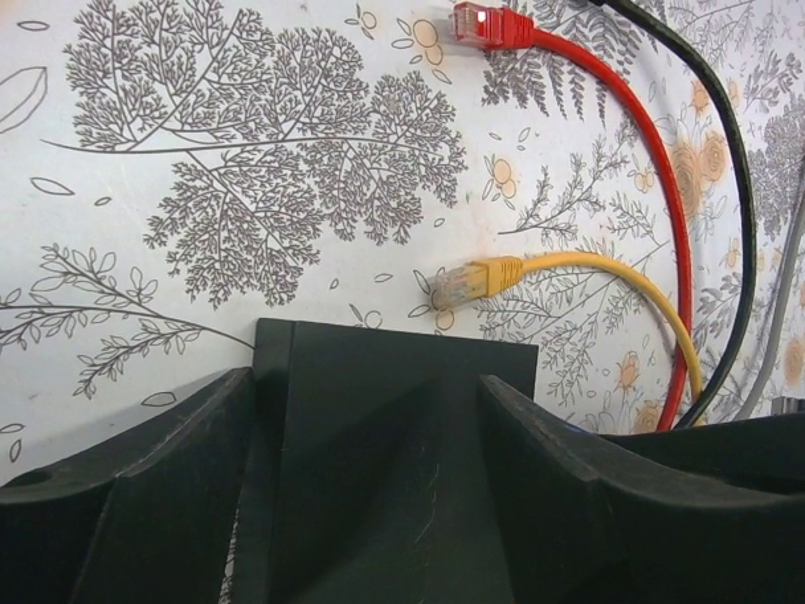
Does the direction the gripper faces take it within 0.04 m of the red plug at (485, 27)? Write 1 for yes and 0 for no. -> 0
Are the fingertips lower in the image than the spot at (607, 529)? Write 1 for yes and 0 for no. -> 0.
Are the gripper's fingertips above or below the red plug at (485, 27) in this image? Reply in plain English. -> In the image, the gripper's fingertips are below the red plug at (485, 27).
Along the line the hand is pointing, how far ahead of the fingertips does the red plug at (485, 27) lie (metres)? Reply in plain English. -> The gripper's remaining advance to be level with the red plug at (485, 27) is 0.120 m.
